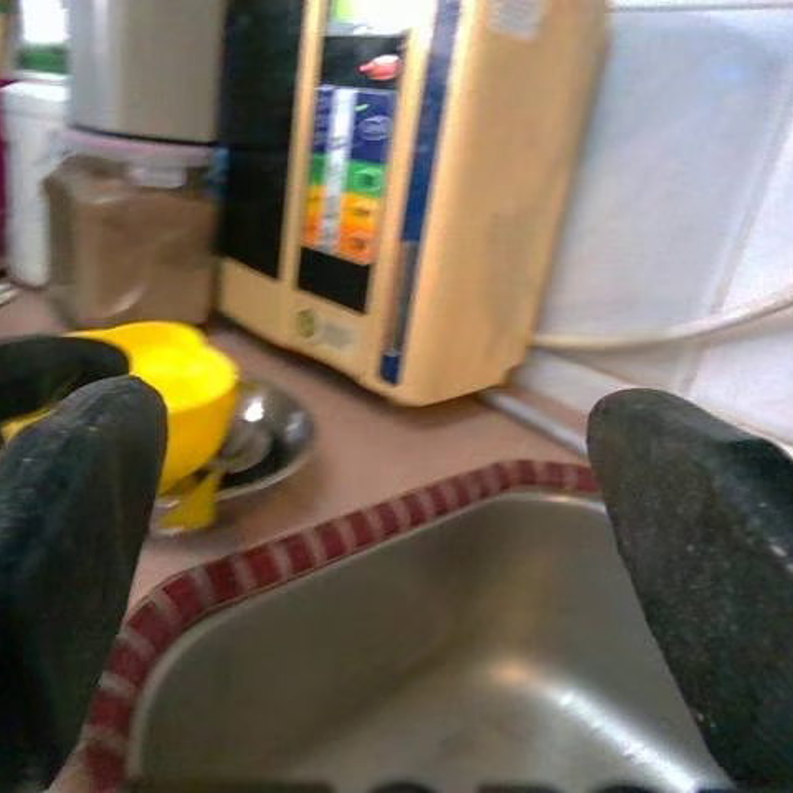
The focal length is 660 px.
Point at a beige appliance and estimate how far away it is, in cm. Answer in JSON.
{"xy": [440, 199], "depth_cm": 36.2}
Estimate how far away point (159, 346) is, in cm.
35.9
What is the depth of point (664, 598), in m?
0.079
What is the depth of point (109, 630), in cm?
7.8
